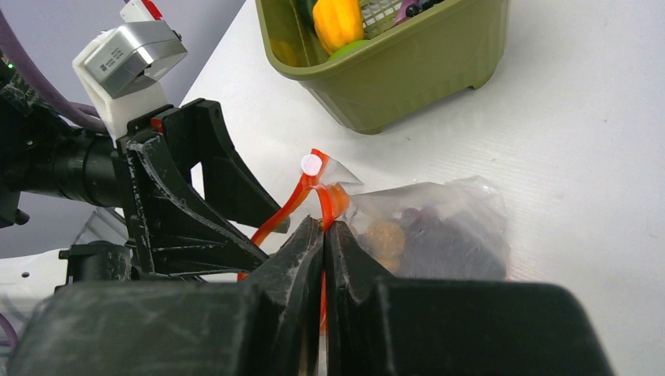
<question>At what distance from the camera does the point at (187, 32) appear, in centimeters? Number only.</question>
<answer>71.2</answer>
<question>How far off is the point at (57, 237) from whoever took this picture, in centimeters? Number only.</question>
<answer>65.7</answer>
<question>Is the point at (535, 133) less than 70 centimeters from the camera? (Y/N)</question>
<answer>Y</answer>
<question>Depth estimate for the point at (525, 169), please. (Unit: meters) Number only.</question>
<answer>0.373</answer>
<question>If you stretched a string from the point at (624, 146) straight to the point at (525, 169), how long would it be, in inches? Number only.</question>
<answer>3.6</answer>
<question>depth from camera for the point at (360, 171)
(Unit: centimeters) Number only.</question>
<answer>46.4</answer>
